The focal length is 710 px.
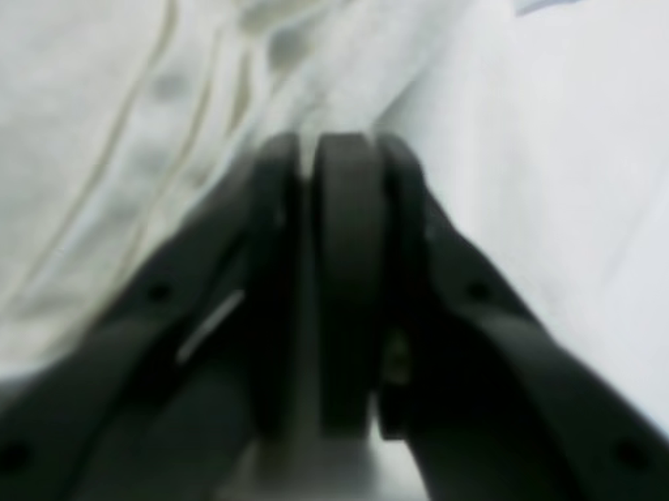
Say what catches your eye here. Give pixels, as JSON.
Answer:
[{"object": "T-shirt", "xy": [315, 7]}]

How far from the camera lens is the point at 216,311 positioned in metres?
0.083

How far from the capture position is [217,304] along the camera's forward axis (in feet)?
0.274

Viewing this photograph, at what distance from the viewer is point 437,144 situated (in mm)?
140

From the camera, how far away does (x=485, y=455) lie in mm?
77

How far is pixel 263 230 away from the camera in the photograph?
93 millimetres

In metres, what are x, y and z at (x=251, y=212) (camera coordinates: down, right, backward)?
(-0.005, -0.011, -0.096)

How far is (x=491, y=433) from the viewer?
7.5 centimetres

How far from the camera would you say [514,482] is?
7.1 cm

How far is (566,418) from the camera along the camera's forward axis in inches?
2.56

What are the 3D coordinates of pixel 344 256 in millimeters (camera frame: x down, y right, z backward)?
(1, 1, -95)
